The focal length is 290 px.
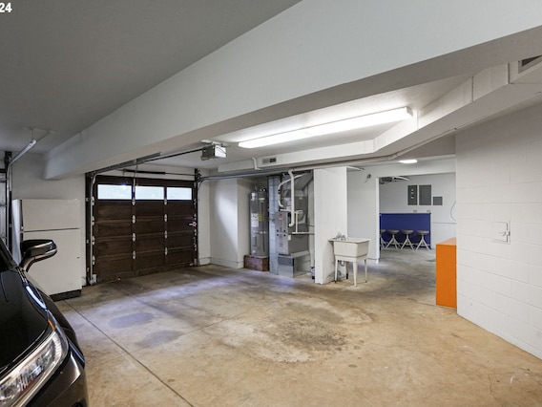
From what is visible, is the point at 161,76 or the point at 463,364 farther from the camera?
the point at 463,364

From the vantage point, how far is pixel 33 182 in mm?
5530

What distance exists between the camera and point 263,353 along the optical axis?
120 inches

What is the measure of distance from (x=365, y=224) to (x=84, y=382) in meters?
7.85

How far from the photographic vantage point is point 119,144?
3.02 metres

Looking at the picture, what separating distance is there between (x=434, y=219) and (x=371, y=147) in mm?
6813

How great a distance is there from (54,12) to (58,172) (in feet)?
13.4

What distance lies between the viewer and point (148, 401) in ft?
7.58

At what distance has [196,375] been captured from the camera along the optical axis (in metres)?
2.67

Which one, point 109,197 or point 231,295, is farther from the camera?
point 109,197

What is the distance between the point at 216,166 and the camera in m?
7.63

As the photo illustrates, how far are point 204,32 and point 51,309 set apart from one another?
5.39 ft

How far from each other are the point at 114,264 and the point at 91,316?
2.35 m

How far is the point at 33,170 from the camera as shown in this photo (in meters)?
5.53

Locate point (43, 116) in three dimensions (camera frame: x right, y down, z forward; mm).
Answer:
(-2473, -949, 3223)

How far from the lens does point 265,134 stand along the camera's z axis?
396cm

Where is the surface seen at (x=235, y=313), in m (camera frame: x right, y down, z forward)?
(-0.51, 1.59, 4.25)

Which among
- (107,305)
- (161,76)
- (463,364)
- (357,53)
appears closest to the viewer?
(357,53)

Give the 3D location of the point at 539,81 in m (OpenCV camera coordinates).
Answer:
(1.64, -0.74, 1.78)

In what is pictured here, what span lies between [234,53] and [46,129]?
10.6 ft

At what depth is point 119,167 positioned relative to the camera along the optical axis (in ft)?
17.6

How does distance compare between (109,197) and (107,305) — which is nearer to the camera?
(107,305)

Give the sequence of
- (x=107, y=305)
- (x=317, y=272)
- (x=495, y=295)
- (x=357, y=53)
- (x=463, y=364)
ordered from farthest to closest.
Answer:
(x=317, y=272) → (x=107, y=305) → (x=495, y=295) → (x=463, y=364) → (x=357, y=53)
